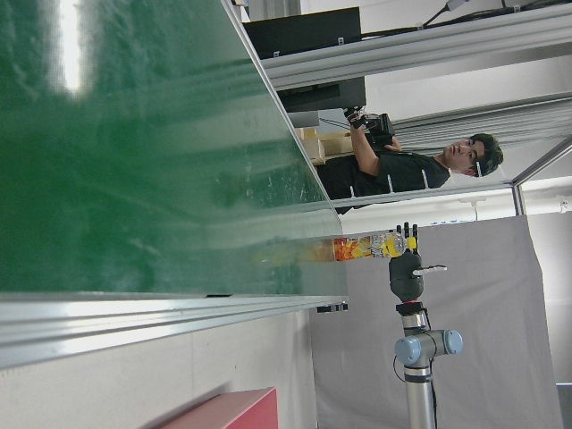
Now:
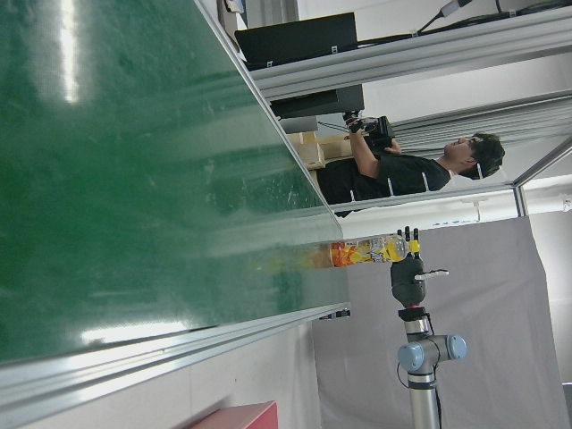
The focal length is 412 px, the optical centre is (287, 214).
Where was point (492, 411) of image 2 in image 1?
[486, 407]
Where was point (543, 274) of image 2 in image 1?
[540, 274]
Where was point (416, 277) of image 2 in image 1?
[414, 272]
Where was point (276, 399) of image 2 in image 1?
[276, 386]
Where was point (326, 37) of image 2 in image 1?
[331, 30]
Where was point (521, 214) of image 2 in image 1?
[519, 213]
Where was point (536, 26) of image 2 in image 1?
[540, 21]
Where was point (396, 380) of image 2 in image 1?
[392, 374]
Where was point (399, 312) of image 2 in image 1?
[397, 306]
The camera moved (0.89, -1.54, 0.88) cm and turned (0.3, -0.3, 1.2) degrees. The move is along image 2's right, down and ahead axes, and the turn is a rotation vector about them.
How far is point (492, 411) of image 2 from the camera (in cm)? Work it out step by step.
Match in image 1: (486, 407)
Lens distortion: small
Corrected for the turn = (486, 407) rotated by (-0.3, 0.3, -1.2) degrees = (493, 406)
Shift in y = 406 - 411 = -5 px, too small to triangulate
Depth ≈ 154.1 cm
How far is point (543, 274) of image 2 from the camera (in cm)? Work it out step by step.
Match in image 1: (540, 274)
Lens distortion: small
Corrected for the turn = (540, 274) rotated by (-0.3, 0.3, -1.2) degrees = (544, 271)
Shift in y = 271 - 274 = -3 px, too small to triangulate
Depth ≈ 157.0 cm
